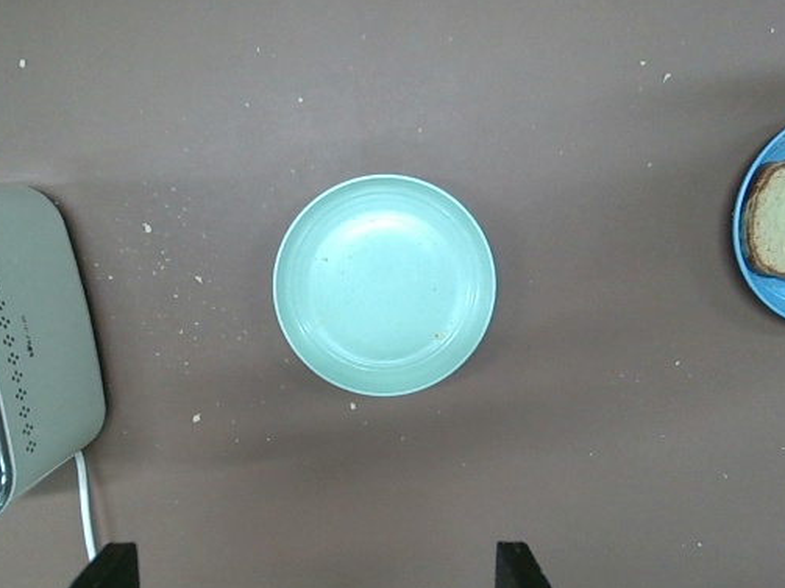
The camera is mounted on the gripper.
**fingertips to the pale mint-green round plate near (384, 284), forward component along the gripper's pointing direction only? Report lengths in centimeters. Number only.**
40.1

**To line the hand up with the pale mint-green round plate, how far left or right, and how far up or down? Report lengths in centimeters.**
right by 3.4, then up by 6.6

